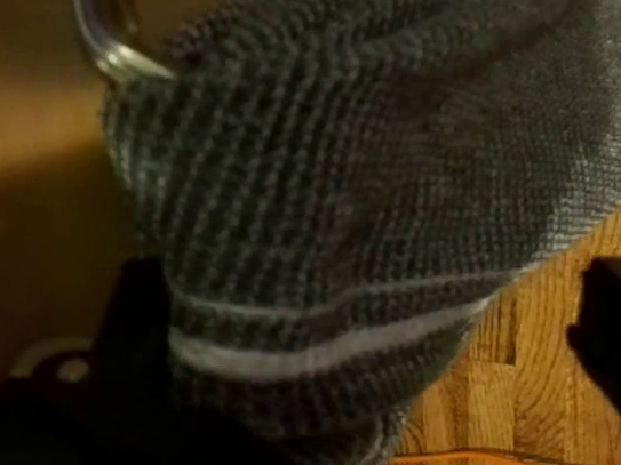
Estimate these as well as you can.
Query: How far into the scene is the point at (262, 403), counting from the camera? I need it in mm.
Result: 146 millimeters
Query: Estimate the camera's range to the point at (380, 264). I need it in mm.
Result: 172 millimeters
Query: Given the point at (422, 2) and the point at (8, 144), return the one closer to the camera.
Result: the point at (8, 144)
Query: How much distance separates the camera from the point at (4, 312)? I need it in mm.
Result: 128 millimeters
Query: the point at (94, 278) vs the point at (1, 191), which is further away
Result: the point at (94, 278)
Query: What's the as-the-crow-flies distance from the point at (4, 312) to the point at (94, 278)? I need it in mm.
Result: 23 millimeters
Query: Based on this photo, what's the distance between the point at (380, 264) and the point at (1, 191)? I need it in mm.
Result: 78 millimeters
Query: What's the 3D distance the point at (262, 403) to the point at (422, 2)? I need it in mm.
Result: 92 millimeters
